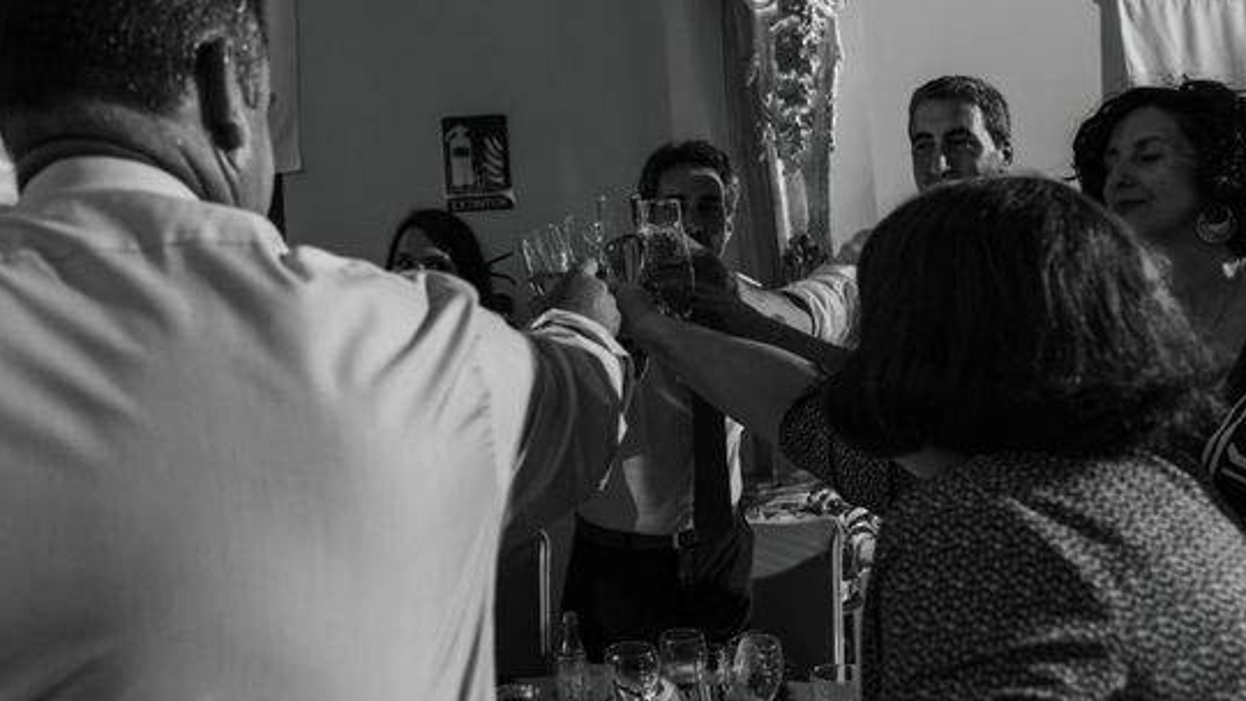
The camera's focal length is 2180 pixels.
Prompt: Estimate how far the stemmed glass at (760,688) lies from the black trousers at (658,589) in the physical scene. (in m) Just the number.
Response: 1.04

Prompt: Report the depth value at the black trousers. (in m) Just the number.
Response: 4.16

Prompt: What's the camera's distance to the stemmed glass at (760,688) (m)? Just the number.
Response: 3.13

